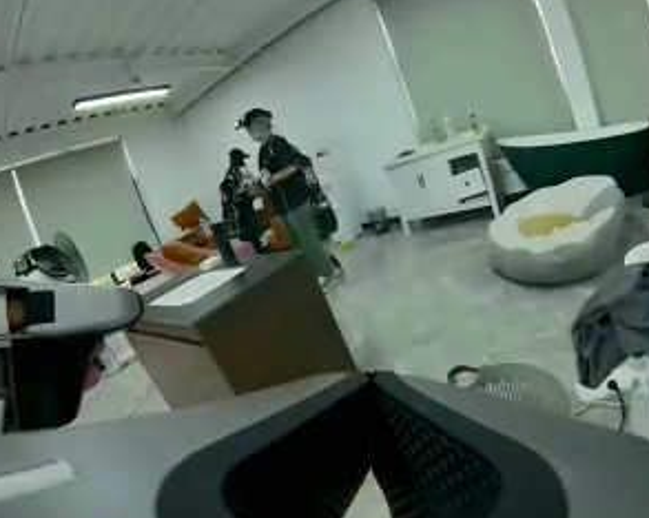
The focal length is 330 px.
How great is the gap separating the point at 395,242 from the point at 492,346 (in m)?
1.985

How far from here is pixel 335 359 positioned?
122.4 centimetres

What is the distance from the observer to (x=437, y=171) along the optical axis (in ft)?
9.268

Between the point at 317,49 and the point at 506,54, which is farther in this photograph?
the point at 317,49

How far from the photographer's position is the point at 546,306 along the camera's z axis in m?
1.424

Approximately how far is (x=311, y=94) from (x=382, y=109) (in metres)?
0.956

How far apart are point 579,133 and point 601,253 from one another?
1512mm

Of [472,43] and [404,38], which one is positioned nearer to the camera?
[472,43]

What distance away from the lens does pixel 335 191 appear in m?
3.840

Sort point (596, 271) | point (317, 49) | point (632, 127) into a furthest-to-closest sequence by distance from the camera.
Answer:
point (317, 49) → point (632, 127) → point (596, 271)

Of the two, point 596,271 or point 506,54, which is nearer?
point 596,271

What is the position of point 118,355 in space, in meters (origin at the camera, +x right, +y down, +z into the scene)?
(-2.014, 0.965, 3.094)

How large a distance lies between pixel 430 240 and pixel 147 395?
8.501 ft

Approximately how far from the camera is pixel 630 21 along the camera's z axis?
66.79 inches

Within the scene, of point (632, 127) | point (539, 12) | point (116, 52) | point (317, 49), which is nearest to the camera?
point (632, 127)

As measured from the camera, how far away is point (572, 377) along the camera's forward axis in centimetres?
100.3

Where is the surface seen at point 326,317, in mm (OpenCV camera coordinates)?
(6, 211, 1212)

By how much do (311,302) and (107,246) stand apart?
16.583 ft

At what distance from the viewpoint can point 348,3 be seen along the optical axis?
302.5cm

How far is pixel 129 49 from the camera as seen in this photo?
114.87 inches

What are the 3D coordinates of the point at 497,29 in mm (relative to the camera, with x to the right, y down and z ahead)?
(1587, -2158, 2435)

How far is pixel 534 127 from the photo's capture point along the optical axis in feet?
8.685

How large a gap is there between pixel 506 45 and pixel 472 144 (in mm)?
1127
